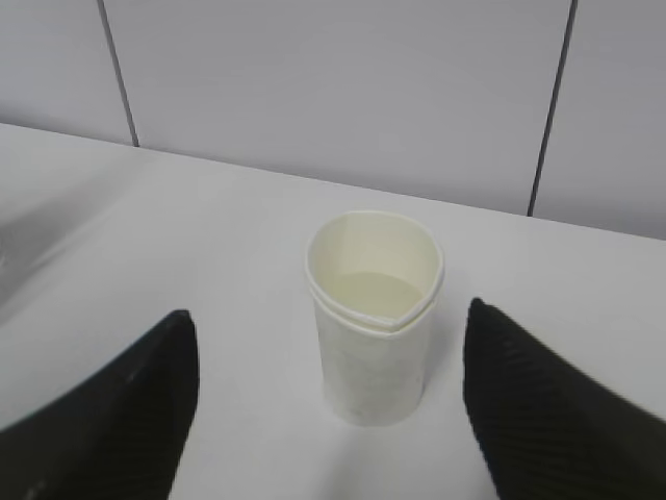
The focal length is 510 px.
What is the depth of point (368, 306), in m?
0.29
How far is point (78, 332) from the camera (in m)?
0.33
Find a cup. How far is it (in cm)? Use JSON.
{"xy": [374, 333], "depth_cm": 20.3}
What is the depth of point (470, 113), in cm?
40.0
